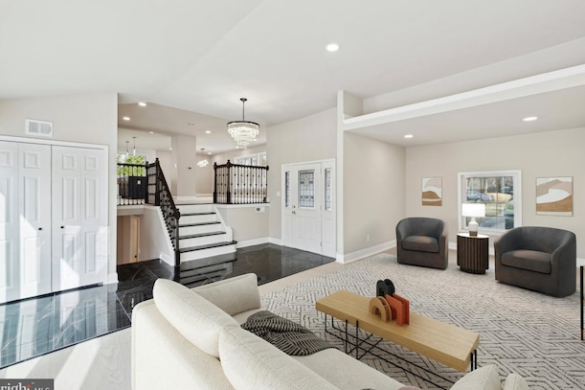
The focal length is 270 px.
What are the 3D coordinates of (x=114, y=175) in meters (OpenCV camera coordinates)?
(-2.89, -0.31, 4.46)

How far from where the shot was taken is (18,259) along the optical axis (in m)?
3.67

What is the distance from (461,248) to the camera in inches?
189

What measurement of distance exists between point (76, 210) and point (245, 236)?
12.3 ft

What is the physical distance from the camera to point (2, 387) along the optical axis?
6.70 ft

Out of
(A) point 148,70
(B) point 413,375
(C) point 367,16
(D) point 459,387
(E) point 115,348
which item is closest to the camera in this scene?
(D) point 459,387

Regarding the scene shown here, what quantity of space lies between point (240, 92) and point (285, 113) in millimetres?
1486

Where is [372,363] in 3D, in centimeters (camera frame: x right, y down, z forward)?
(66, 138, 223)

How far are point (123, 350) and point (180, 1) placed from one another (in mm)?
3206

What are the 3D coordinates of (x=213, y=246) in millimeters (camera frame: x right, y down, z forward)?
(-1730, 1142, 6027)

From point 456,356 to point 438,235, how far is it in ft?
12.9

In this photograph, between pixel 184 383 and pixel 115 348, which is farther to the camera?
pixel 115 348

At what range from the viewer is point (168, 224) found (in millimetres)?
5793

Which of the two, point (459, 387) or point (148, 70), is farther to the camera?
point (148, 70)

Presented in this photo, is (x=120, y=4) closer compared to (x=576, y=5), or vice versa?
(x=120, y=4)

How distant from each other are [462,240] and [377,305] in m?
3.43

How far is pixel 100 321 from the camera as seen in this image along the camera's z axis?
3075mm

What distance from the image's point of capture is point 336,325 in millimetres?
2869

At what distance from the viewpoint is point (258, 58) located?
12.9 feet

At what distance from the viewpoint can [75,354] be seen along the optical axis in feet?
8.06

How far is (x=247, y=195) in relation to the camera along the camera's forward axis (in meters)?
8.23

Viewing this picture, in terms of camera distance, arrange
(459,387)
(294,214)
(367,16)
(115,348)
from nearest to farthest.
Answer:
1. (459,387)
2. (115,348)
3. (367,16)
4. (294,214)

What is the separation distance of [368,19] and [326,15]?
50cm
